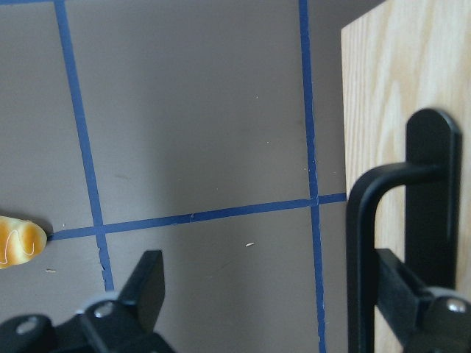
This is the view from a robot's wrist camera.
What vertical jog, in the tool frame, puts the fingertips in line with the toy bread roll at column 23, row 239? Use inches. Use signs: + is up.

-2.3

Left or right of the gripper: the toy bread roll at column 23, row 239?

left

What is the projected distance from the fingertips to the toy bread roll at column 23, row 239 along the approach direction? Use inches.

6.3

